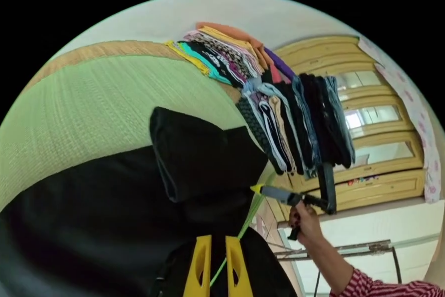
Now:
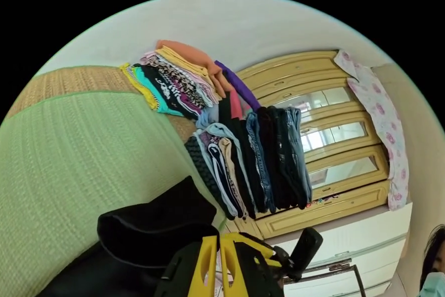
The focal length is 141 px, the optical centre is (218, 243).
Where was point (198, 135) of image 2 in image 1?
[248, 95]
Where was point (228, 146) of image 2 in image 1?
[277, 104]
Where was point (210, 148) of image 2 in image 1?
[261, 105]
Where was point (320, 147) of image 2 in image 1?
[359, 126]
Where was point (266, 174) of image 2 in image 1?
[313, 131]
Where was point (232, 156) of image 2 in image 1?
[281, 113]
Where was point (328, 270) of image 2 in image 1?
[368, 248]
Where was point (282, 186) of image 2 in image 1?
[328, 143]
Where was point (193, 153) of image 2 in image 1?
[244, 111]
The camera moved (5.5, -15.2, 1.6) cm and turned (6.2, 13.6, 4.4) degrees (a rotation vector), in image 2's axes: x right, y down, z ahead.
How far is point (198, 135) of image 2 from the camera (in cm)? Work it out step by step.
Match in image 1: (248, 95)
Lens distortion: too large to triangulate
Depth by eye: about 42.1 cm
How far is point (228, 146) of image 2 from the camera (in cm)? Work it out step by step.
Match in image 1: (277, 104)
Lens distortion: too large to triangulate
Depth by eye: about 39.5 cm
